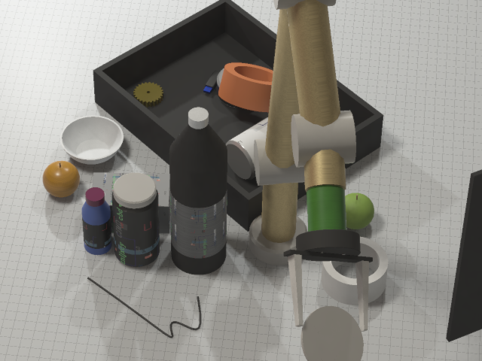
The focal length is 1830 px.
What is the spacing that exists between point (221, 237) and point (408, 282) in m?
0.30

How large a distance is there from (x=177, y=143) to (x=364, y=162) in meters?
0.45

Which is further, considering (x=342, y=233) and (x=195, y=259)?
(x=195, y=259)

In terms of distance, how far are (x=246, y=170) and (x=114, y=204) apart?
282 mm

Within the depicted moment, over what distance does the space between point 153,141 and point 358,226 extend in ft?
1.26

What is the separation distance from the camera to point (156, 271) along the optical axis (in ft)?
9.49

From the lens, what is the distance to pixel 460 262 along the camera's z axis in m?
2.49

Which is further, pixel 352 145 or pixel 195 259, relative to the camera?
pixel 195 259

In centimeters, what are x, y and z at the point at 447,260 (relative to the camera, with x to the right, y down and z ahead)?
(33.0, 12.8, 291.6)

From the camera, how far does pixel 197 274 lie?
288.7 centimetres

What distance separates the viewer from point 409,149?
10.137 feet

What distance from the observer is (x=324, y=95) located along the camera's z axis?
2403 mm

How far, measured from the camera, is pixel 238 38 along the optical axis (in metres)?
3.26

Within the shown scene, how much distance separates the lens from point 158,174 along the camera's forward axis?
2.95 meters

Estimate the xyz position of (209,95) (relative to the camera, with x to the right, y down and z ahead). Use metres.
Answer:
(-0.054, -0.147, 3.170)

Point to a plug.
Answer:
[212, 83]

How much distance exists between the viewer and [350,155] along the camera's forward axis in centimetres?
242.0

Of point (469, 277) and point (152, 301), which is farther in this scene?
point (152, 301)
